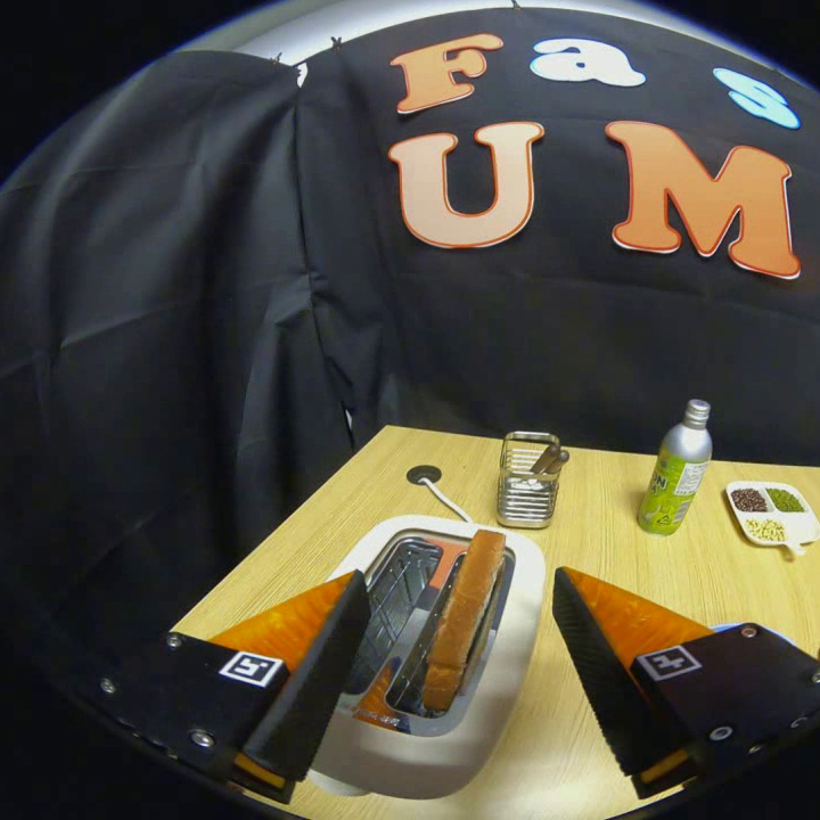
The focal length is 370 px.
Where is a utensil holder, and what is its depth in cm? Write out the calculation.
Location: (530, 478)
Edge pixels: (500, 478), (558, 481)
Apparent size = √((558 − 500)² + (481 − 478)²) = 58 px
True size ≈ 7.0 cm
Distance = focal length × true size / apparent size = 370 × 7.0 / 58 = 44.7 cm
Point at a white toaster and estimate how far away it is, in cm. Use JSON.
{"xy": [508, 695], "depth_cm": 12.5}
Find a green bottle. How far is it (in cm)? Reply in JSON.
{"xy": [674, 484], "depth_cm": 38.6}
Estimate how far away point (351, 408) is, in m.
0.928
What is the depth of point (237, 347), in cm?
63.6
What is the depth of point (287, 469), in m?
0.801
